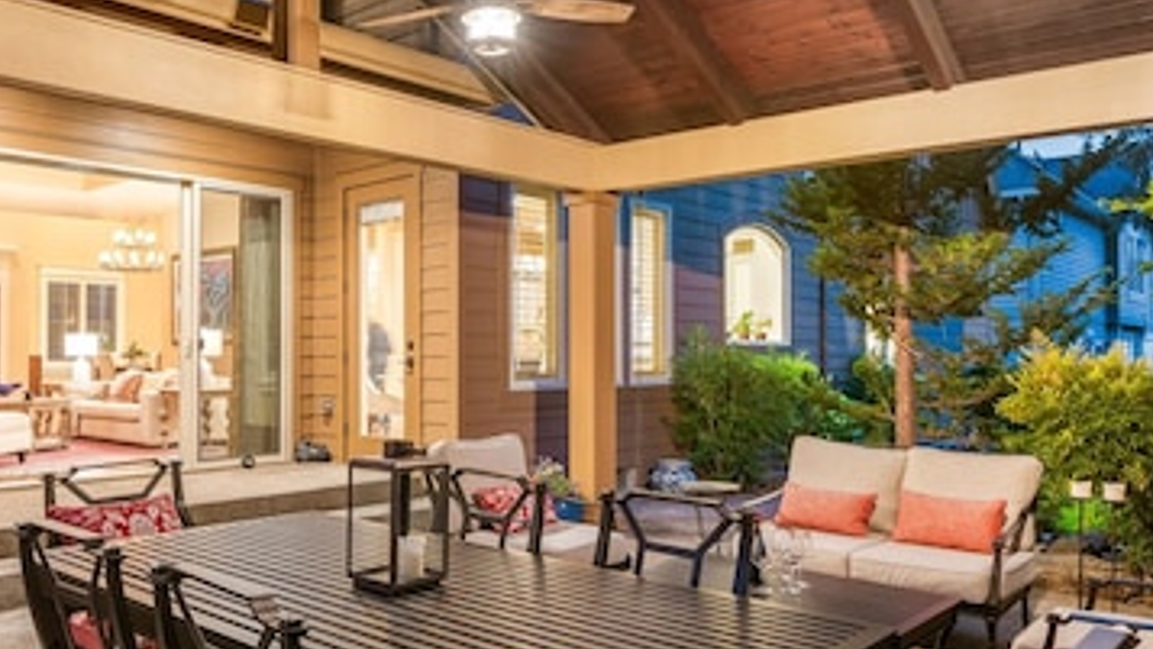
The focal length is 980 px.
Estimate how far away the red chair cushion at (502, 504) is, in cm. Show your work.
Edge pixels: (468, 506), (527, 502)
Real size ~ 31.8 cm
Apparent size = sqrt((527 - 468)**2 + (506 - 502)**2) = 59 px
Distance = focal length * real size / apparent size = 980 * 31.8 / 59 = 528.2 cm
